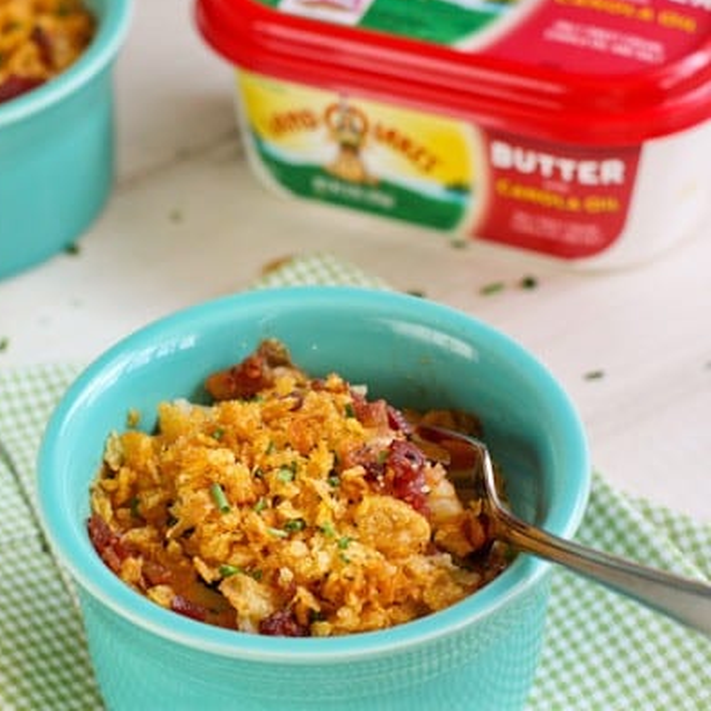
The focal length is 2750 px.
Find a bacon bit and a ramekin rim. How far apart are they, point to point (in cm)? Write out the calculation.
Bacon bit: pixel (248, 373), depth ≈ 51.4 cm
Ramekin rim: pixel (341, 644), depth ≈ 45.0 cm
Gap in the image plane ≈ 4.6 cm
Depth gap = 51.4 - 45.0 = 6.4 cm
Total distance = √(gap in the image plane² + depth gap²) = √(4.6² + 6.4²) = 7.9 cm
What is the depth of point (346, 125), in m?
0.59
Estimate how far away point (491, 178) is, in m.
0.59
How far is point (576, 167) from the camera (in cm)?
57.4
